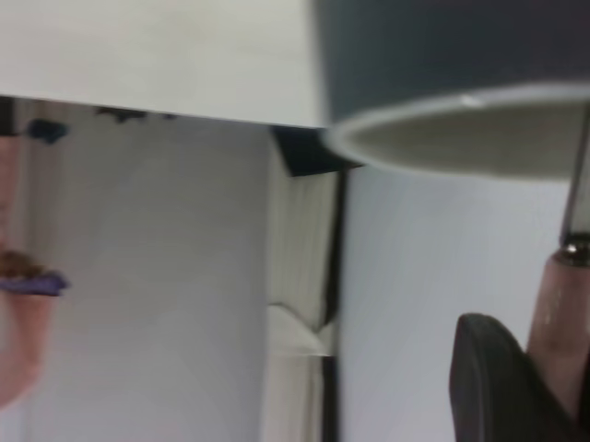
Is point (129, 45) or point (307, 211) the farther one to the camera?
point (307, 211)

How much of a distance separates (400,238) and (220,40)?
624 mm

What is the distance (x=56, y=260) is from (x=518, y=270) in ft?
3.71

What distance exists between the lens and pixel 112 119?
1.37 m

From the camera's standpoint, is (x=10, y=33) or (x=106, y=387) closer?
(x=10, y=33)

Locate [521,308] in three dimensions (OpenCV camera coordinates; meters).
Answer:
(0.231, 0.086, 0.598)

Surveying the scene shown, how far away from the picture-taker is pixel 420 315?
0.83 meters

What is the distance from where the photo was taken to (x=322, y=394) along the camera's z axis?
123.2 cm

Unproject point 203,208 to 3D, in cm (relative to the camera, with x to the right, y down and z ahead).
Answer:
(-24.9, -4.9, 143.2)

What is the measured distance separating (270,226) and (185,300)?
0.30 metres

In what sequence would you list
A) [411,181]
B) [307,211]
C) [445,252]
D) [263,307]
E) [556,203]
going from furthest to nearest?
[263,307] → [307,211] → [411,181] → [445,252] → [556,203]

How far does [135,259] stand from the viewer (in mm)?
1408

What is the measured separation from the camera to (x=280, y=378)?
4.305 feet

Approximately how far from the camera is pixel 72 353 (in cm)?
139.7

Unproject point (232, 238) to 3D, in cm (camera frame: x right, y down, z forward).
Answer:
(-17.6, 2.7, 144.9)

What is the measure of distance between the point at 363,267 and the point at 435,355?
1.079 ft

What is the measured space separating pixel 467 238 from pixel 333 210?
0.52 m

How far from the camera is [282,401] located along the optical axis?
4.292 feet

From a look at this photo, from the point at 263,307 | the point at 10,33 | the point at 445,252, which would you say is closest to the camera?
the point at 10,33

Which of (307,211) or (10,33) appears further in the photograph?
(307,211)

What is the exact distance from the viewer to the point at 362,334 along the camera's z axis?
1.08 metres

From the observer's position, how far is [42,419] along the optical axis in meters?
1.40

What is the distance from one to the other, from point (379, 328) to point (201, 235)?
0.61m
